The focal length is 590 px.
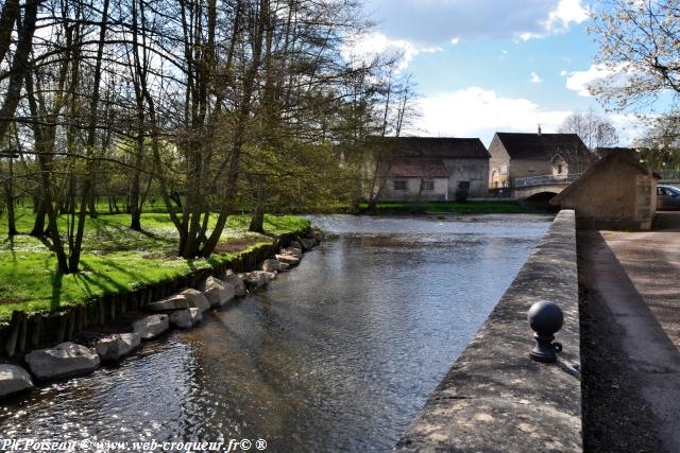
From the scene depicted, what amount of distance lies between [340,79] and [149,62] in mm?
6570

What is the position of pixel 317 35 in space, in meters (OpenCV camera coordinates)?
(-0.74, -6.16, 18.95)

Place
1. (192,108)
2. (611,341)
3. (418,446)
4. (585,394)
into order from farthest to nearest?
(192,108), (611,341), (585,394), (418,446)

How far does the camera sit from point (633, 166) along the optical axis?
20.9m

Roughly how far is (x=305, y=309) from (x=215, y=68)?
5.97 metres

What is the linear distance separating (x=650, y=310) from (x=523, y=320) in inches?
136

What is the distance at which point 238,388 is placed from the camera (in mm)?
8055

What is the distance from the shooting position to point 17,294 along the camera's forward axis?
10.3m

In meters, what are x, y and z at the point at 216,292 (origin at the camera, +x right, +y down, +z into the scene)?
(-2.89, 1.54, 13.73)

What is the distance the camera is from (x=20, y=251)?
1596 cm

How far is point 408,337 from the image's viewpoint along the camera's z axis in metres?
10.6

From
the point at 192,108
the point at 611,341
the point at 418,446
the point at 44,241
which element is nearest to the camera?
the point at 418,446

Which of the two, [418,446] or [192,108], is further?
[192,108]

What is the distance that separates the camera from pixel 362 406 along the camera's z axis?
7.44 metres

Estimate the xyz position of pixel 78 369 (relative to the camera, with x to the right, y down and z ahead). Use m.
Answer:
(-3.83, 2.10, 8.60)

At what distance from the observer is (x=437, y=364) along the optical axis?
9.04 m

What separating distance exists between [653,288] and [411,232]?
2377 cm

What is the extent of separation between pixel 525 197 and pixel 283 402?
58.6m

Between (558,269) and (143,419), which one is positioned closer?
(143,419)

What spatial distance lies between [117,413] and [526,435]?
5.53 meters

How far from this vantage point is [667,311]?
325 inches

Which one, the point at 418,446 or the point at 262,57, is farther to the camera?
the point at 262,57

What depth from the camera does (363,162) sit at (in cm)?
4331
